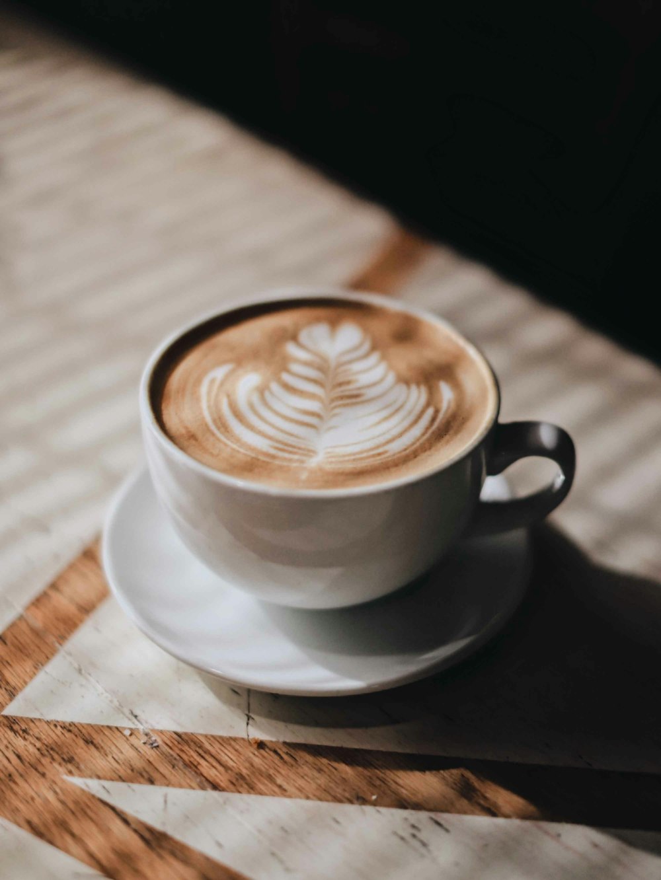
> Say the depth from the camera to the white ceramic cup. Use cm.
33.8 cm
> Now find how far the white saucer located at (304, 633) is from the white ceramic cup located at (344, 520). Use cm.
5.1 cm
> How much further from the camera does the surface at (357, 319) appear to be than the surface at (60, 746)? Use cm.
6.6 cm
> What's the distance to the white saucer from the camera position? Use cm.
37.0 cm
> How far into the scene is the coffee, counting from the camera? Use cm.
38.8 cm
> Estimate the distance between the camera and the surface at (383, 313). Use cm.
41.8 cm
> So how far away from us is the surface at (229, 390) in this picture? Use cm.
38.3 cm
